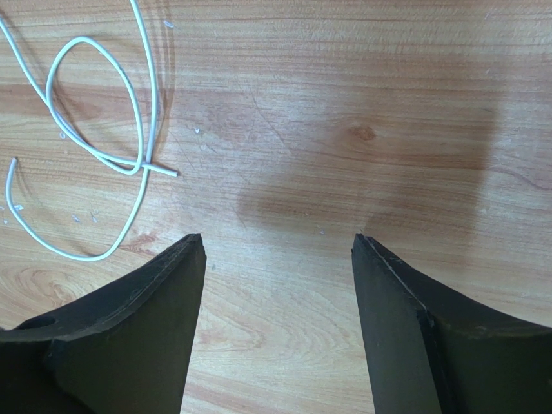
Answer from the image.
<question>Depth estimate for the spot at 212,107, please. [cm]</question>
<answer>From the lens, the spot at 212,107 is about 15.8 cm away.</answer>
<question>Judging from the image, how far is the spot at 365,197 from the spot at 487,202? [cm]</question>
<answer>The spot at 365,197 and the spot at 487,202 are 4.0 cm apart.</answer>
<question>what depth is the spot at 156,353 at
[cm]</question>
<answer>The distance from the camera to the spot at 156,353 is 9.4 cm.</answer>
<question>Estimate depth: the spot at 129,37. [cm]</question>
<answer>From the viewpoint of this photo, the spot at 129,37 is 16.0 cm away.</answer>
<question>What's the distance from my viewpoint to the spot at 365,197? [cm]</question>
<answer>The distance between the lens and the spot at 365,197 is 15.0 cm.</answer>
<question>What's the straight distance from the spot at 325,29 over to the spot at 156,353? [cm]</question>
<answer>A string stretched from the spot at 325,29 to the spot at 156,353 would measure 11.0 cm.</answer>
